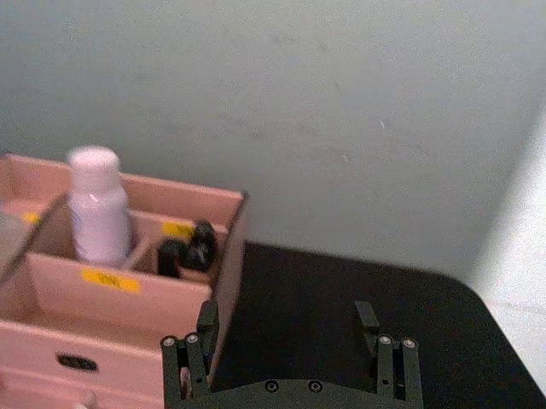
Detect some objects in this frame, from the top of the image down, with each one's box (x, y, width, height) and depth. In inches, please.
- white bottle: [68, 146, 63, 121], 10.3 in
- pink storage organizer: [0, 155, 246, 254], 11.4 in
- black plastic object: [180, 220, 37, 52], 11.0 in
- black plastic object: [158, 239, 31, 39], 11.0 in
- black plastic object: [56, 354, 42, 18], 9.4 in

